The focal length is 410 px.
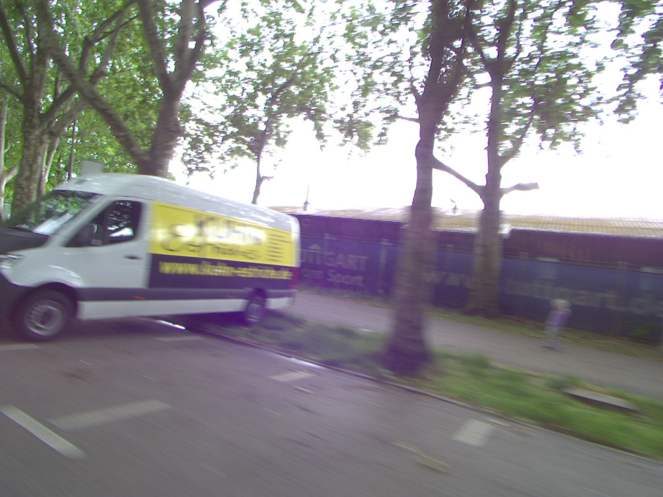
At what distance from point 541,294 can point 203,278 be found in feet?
34.9

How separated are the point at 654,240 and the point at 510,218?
19.6 ft

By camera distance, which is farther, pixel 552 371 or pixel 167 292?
pixel 552 371

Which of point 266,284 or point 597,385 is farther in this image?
point 266,284

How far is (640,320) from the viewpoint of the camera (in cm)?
1189

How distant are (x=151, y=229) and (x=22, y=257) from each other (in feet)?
6.31

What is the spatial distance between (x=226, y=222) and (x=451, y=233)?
12155 millimetres

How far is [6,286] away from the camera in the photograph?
4.93 m

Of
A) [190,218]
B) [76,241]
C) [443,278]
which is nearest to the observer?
[76,241]

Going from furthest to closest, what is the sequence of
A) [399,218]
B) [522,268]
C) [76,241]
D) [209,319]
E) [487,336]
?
[399,218]
[522,268]
[487,336]
[209,319]
[76,241]

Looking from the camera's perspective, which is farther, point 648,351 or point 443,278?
point 443,278

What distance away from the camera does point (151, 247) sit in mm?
6674

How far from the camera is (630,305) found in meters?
12.0

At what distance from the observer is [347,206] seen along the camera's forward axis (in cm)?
2623

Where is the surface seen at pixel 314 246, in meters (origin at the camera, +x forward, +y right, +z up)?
(17.55, -0.74, 0.07)

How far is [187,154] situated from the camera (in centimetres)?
2197

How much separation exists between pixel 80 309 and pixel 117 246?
1.00 m

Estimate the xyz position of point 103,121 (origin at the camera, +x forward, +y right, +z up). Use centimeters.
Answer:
(959, -536, 287)

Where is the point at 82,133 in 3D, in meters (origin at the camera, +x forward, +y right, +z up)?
(32.76, -20.03, 8.86)

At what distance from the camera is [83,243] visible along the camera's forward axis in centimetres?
558

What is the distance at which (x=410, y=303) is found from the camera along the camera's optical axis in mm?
6730

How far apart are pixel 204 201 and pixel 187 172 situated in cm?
1416

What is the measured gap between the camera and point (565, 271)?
41.8 feet
